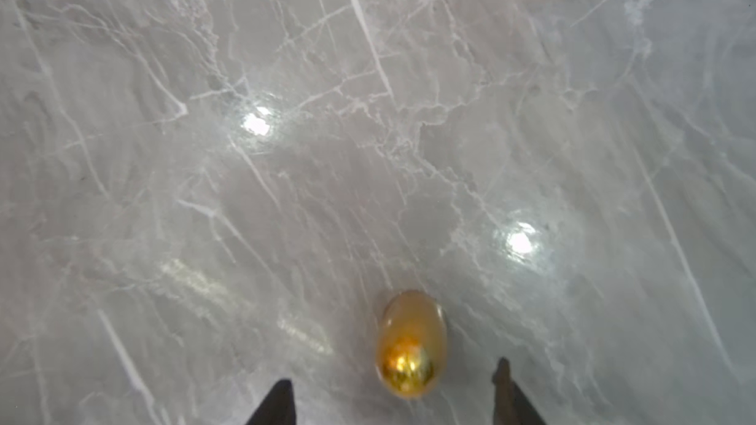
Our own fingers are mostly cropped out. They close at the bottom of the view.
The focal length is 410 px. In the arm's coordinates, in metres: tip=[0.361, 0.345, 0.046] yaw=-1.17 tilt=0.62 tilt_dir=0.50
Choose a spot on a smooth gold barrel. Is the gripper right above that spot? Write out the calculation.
Smooth gold barrel: pixel (414, 345)
Where the gripper would land: (397, 402)
Error right in the image ≈ 0.004 m
Error up in the image ≈ 0.012 m
Image right, in the arm's axes = (cos(yaw), sin(yaw)) = (cos(-1.17), sin(-1.17)) = (0.390, -0.921)
Image up, in the arm's axes = (-sin(yaw), cos(yaw)) = (0.921, 0.390)
Move = error right · image right + error up · image up = 0.004 · (0.390, -0.921) + 0.012 · (0.921, 0.390) = (0.013, 0.001) m
New position = tip + move = (0.361, 0.345) + (0.013, 0.001) = (0.374, 0.346) m
Length of the move = √(0.013² + 0.001²) = 0.013 m
Lined up (within 0.02 m)? 0.013 < 0.02, so yes
